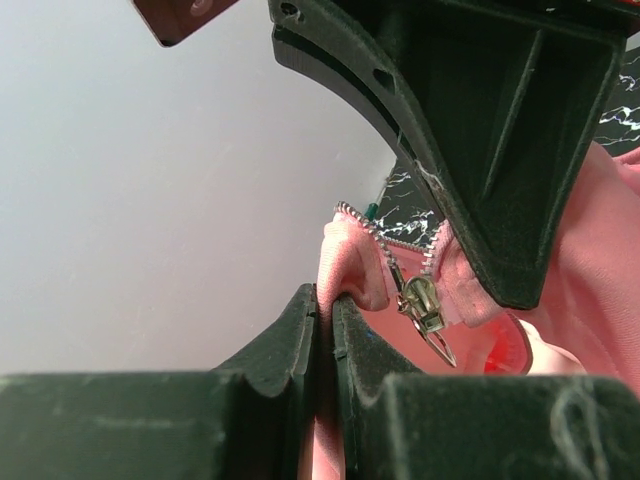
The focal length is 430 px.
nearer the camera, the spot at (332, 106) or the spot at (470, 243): spot at (470, 243)
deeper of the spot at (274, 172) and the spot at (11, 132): spot at (274, 172)
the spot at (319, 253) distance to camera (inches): 32.6
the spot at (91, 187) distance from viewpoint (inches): 25.1
